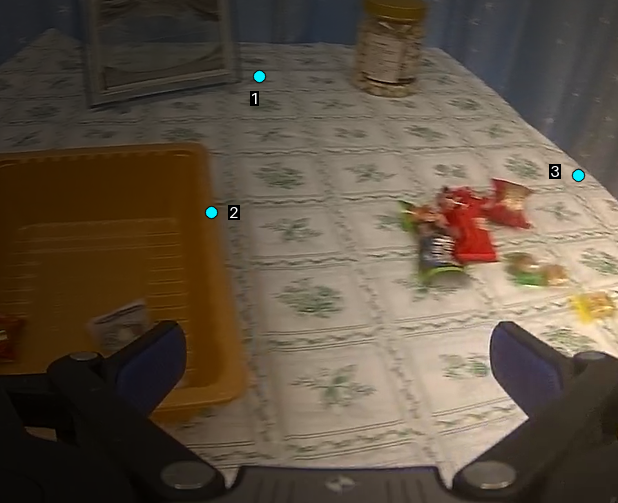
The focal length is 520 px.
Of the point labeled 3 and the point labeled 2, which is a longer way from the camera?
the point labeled 3
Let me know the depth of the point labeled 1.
75.1 cm
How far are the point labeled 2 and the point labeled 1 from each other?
43.7 cm
